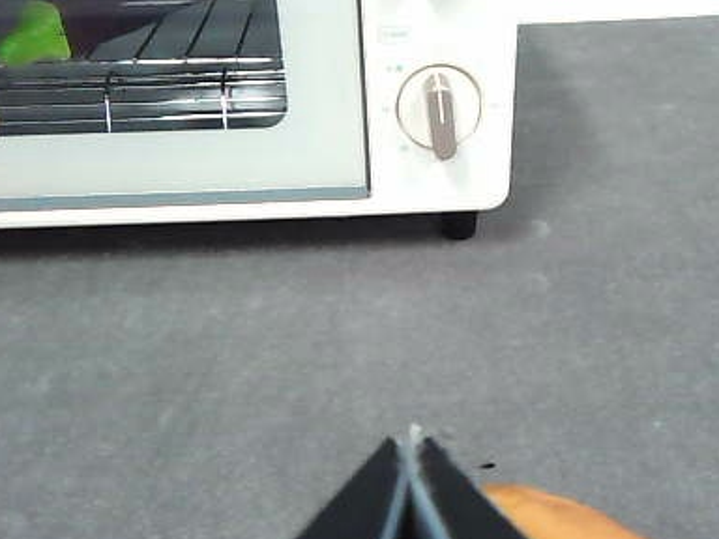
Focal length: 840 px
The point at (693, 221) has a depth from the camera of 43.3 centimeters.
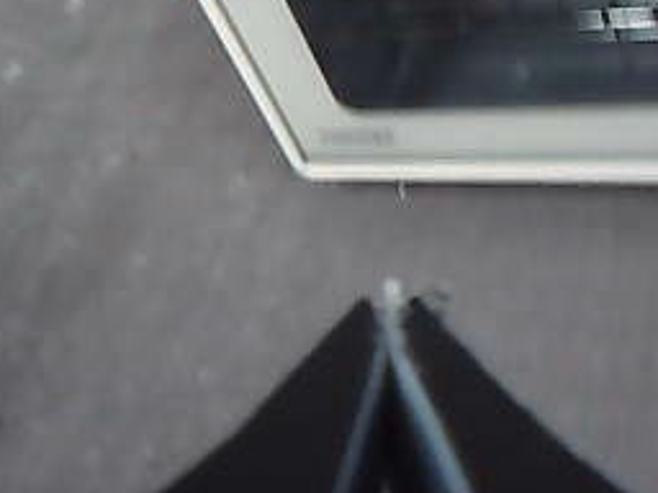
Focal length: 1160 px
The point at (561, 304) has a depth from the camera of 53.5 centimeters.
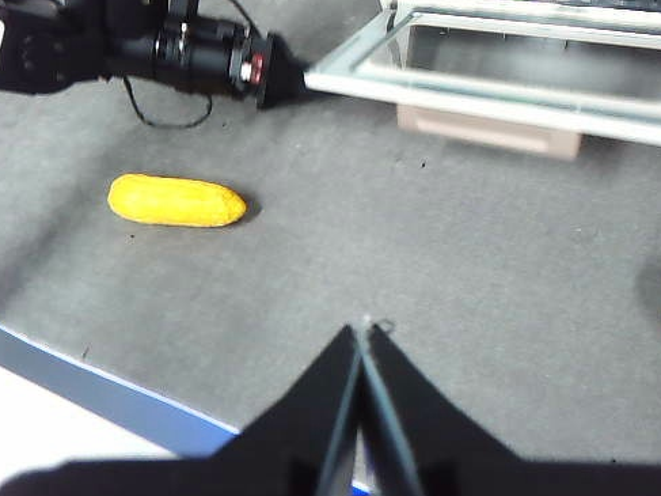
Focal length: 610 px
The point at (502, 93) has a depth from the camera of 41.8 centimeters.
